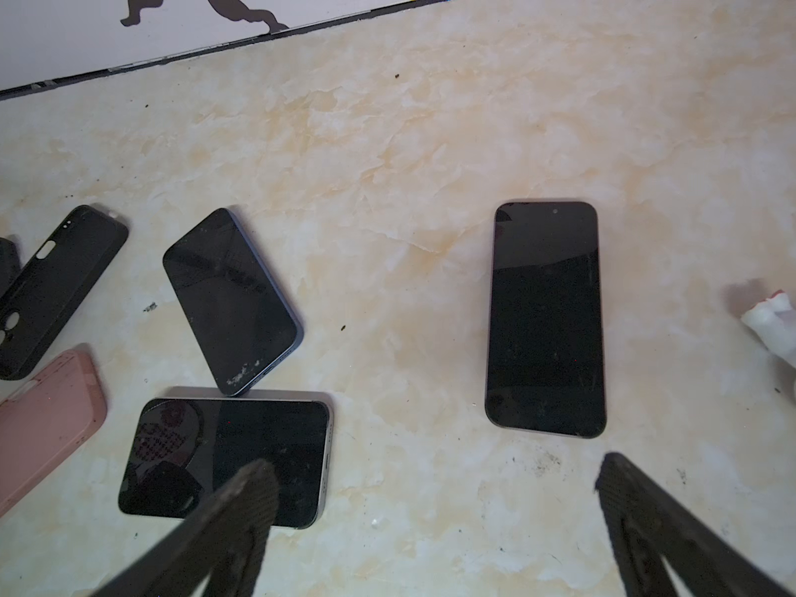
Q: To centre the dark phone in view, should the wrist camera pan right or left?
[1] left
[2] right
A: 2
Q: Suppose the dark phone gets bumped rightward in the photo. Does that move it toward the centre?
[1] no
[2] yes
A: 1
